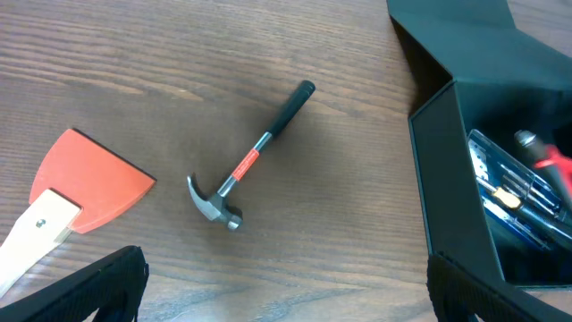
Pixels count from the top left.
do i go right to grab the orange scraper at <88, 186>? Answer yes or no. No
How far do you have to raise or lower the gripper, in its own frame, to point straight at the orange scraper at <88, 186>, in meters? 0.060 m down
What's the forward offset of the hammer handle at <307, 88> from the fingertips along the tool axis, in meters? Approximately 0.260 m
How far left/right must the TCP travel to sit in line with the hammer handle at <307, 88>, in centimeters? 2.1 cm to the right
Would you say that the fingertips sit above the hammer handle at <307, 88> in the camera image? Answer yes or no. No
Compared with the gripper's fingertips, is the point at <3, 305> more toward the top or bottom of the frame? Bottom
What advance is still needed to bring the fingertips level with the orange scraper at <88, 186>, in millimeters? Approximately 148 mm
